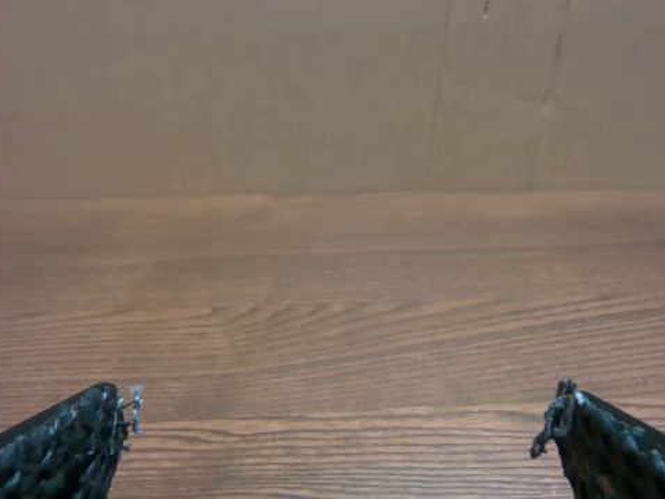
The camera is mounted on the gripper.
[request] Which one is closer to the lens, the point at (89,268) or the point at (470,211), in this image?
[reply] The point at (89,268).
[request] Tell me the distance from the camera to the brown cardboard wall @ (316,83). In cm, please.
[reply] 56.1 centimetres.
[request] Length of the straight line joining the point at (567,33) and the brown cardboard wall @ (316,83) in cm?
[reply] 31.4 centimetres.
